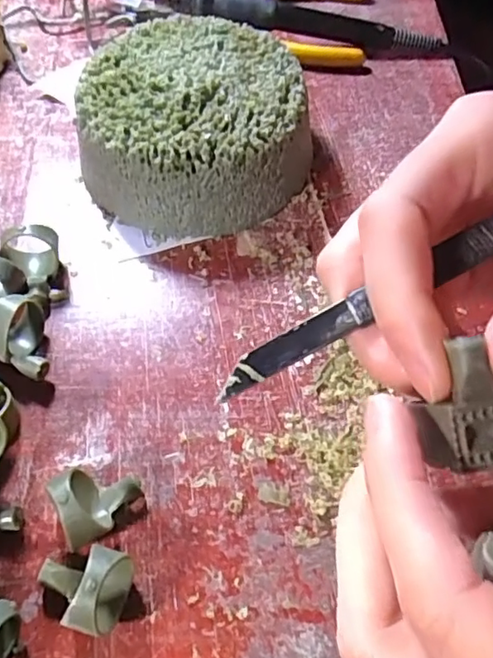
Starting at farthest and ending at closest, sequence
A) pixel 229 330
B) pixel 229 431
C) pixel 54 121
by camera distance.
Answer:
pixel 54 121
pixel 229 330
pixel 229 431

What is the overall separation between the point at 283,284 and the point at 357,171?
3.12 inches

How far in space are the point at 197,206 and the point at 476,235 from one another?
0.136 meters

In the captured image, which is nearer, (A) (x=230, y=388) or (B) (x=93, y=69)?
(A) (x=230, y=388)

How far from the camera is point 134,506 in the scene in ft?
0.649

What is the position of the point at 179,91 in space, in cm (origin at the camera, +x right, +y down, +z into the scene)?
(-2.9, -10.1, 24.3)

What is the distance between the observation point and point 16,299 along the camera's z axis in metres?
0.219

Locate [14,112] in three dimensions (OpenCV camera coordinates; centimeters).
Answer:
(-12.6, -11.8, 30.8)

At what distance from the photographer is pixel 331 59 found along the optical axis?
32.4 centimetres

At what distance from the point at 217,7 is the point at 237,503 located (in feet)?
0.866

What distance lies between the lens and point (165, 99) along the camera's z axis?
0.242 meters

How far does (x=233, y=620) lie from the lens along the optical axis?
0.180 meters

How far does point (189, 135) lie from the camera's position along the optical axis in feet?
0.763

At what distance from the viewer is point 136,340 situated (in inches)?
9.20

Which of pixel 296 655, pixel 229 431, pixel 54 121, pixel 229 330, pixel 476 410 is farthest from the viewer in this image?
pixel 54 121

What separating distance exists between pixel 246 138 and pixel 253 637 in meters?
0.183

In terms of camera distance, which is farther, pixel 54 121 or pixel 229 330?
pixel 54 121

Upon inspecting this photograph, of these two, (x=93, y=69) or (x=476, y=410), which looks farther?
(x=93, y=69)

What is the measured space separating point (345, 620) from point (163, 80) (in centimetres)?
21.9

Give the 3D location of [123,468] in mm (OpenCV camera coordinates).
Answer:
(-44, 50, 205)

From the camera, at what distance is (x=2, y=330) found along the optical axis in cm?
21.4

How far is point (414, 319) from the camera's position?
0.125 m
